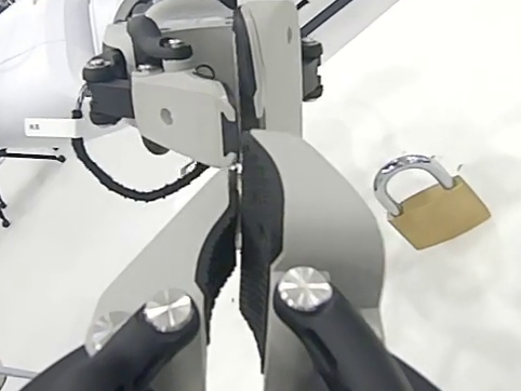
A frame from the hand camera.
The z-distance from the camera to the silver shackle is 0.275 meters.
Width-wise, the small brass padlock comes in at 0.043 meters.
